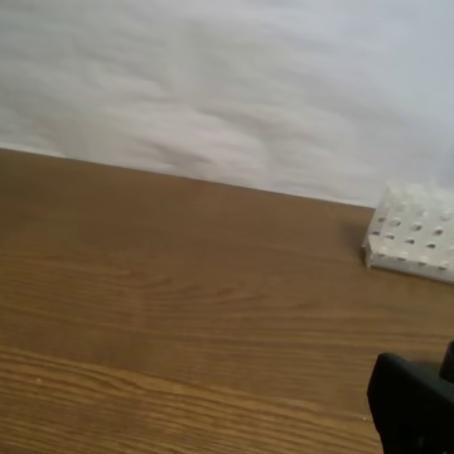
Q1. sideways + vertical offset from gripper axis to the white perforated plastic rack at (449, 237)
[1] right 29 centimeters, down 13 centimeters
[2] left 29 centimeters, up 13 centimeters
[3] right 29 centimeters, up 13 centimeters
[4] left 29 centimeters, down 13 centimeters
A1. [1] right 29 centimeters, down 13 centimeters

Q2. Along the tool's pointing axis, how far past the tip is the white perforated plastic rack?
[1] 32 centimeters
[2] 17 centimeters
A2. [1] 32 centimeters

